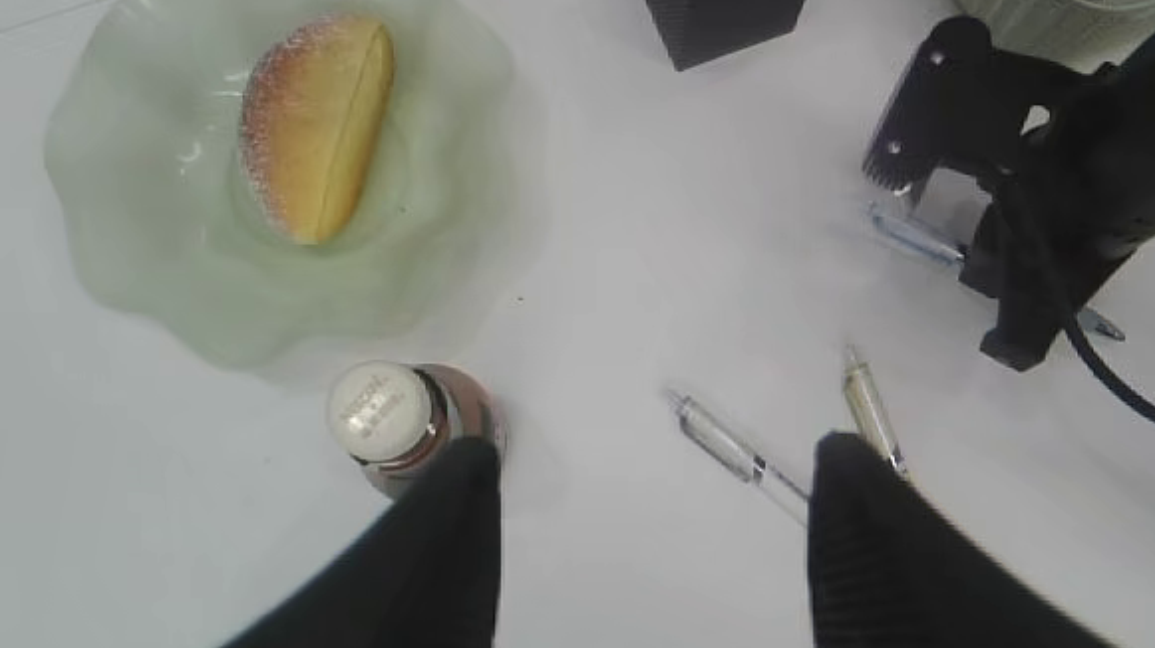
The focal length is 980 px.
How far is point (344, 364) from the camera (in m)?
0.489
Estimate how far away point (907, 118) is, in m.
0.373
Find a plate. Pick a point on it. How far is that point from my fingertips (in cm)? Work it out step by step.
Where the fingertips would meet: at (656, 506), depth ≈ 12.0 cm
Plate: at (173, 245), depth ≈ 47.8 cm
Ahead = object depth - fingertip depth = 47.8 - 12.0 = 35.8 cm
Right of the fingertips ≈ -22.7 cm
Down from the fingertips ≈ -3.3 cm
Straight-line distance = sqrt(ahead^2 + right^2 + down^2) = sqrt(35.8^2 + (-22.7)^2 + (-3.3)^2) = 42.5 cm
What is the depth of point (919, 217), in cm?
51.8
